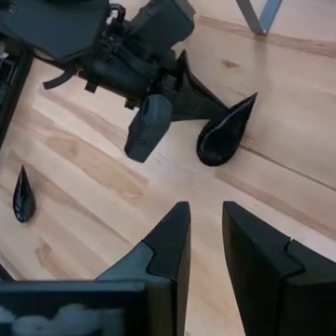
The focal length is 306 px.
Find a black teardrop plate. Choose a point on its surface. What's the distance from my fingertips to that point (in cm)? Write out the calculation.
Where the fingertips would meet: pixel (212, 217), depth ≈ 10.9 cm
Black teardrop plate: pixel (224, 132), depth ≈ 34.2 cm
Forward = object depth − fingertip depth = 34.2 − 10.9 = 23.3 cm
Right of the fingertips ≈ 3.6 cm
Down from the fingertips ≈ -5.6 cm
Total distance = √(forward² + right² + down²) = √(23.3² + 3.6² + (-5.6)²) = 24.2 cm
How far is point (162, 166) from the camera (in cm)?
39.5
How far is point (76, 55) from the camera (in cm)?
20.0
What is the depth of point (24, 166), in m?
0.528
